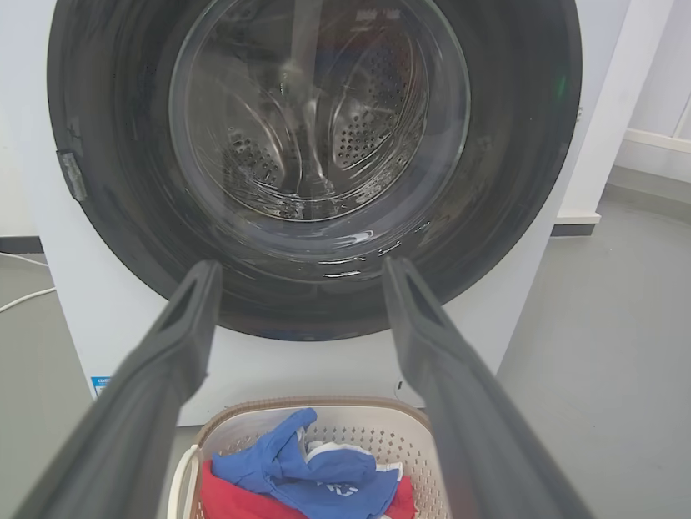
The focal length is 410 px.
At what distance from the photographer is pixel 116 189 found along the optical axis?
1.243 ft

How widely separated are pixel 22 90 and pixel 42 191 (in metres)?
0.100

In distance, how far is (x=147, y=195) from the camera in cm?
39.7

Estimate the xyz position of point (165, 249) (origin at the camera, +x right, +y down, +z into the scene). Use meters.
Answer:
(-0.190, -0.011, 0.419)

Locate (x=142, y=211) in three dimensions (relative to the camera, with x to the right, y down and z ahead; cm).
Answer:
(-20.5, -4.8, 39.8)

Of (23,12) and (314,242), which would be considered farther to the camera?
(314,242)

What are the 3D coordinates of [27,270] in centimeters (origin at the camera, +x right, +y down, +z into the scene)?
(-79.9, 3.0, 96.4)

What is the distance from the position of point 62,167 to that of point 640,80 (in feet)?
4.475

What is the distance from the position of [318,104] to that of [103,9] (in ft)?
0.708

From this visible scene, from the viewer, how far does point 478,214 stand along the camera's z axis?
45.8 centimetres

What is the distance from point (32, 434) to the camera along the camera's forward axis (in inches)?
24.03

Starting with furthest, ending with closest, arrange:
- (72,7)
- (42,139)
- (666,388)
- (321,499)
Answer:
1. (666,388)
2. (321,499)
3. (42,139)
4. (72,7)

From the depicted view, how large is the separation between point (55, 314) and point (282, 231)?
661mm

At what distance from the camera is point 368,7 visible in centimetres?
38.0

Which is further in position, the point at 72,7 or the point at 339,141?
the point at 339,141

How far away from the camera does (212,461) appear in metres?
0.446

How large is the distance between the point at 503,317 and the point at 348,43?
0.422m

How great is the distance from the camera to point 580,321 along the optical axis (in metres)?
0.969

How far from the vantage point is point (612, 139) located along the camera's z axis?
46.81 inches

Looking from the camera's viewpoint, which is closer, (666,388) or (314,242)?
(314,242)

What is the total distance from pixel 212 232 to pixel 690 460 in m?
0.829

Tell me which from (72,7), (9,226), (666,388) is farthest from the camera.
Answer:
(9,226)

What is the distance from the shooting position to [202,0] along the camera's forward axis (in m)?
0.337
